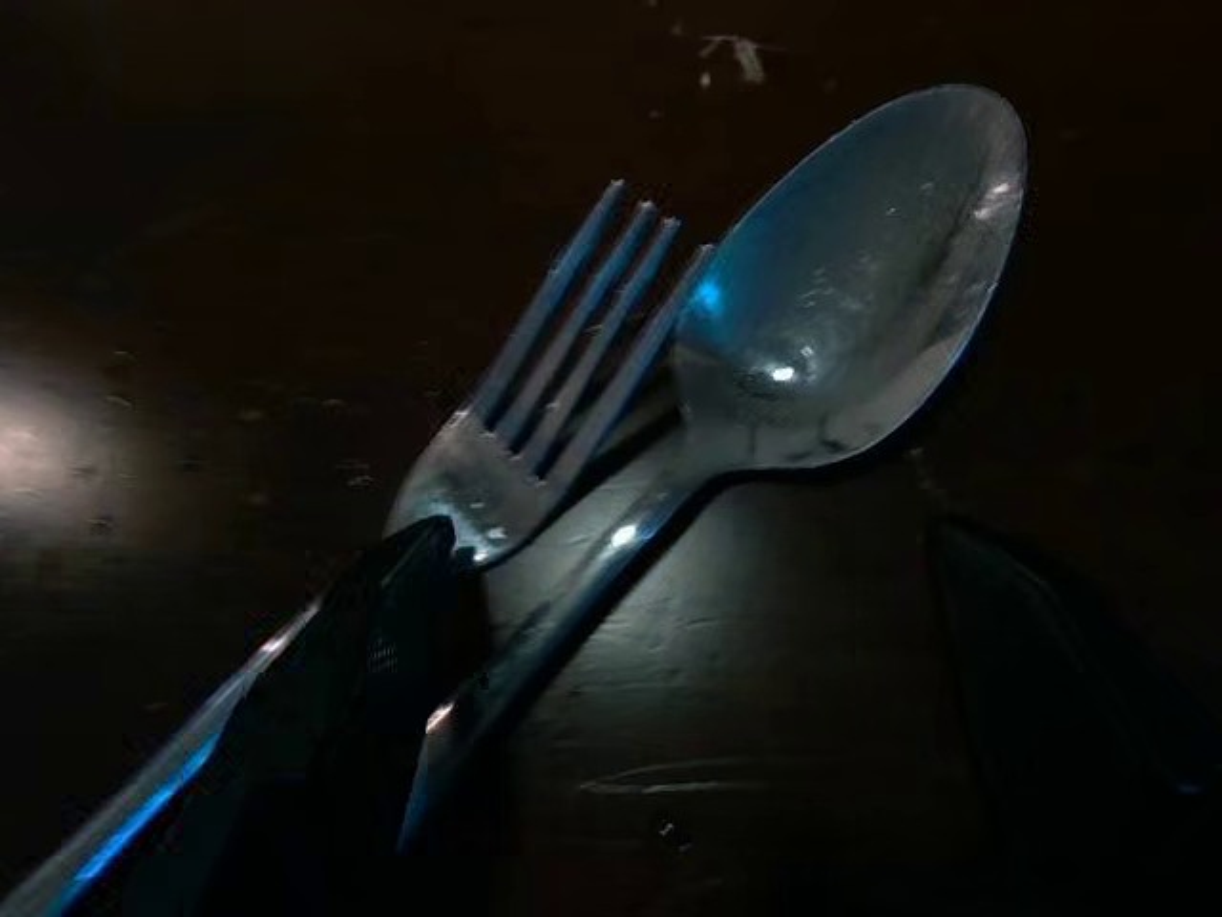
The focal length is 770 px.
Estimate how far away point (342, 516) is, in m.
0.110
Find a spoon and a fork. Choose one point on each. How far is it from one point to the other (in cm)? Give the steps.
Spoon: pixel (829, 314), depth ≈ 10.7 cm
Fork: pixel (499, 469), depth ≈ 10.8 cm
Gap in the image plane ≈ 5.1 cm
Depth gap = 10.8 - 10.7 = 0.1 cm
Total distance = sqrt(gap in the image plane^2 + depth gap^2) = sqrt(5.1^2 + 0.1^2) = 5.1 cm
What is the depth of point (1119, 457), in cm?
10.6
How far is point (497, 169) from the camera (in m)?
0.135
